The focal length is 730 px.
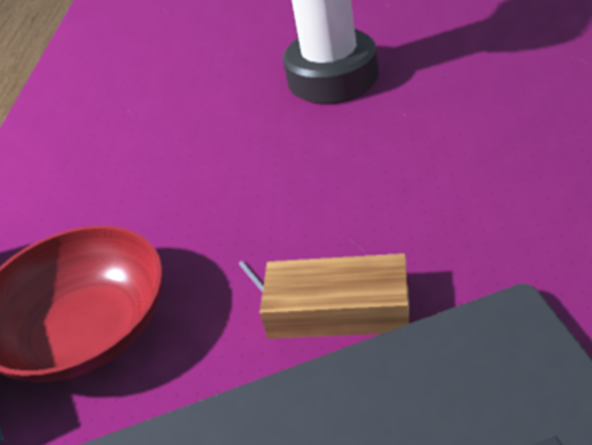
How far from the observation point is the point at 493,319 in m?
0.436

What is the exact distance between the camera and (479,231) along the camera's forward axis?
50.7 cm

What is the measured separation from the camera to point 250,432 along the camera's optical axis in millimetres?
408

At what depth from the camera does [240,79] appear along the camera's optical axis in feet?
2.330

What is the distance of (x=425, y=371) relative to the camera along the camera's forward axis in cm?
41.7

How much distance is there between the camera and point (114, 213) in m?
0.588

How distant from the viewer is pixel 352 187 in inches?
22.18

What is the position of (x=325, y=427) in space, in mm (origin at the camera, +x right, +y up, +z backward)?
(16, -111, -402)

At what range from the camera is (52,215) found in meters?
0.598

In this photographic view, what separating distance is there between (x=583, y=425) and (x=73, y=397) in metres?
0.298

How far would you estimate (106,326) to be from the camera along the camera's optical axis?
49.4cm

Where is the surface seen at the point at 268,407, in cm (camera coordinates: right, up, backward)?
(-1.5, -10.4, -41.8)

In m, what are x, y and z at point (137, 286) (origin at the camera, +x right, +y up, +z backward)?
(-0.109, -0.044, -0.510)
